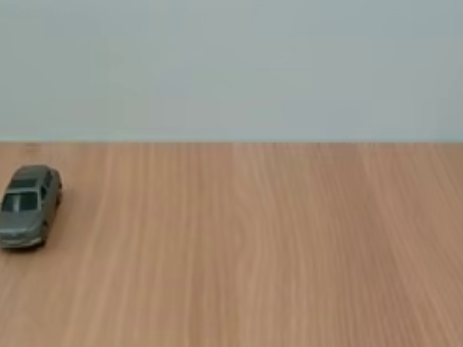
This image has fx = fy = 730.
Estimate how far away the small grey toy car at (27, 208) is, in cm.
37.9
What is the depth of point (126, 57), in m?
0.449
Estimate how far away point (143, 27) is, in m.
0.439
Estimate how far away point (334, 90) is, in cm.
46.9
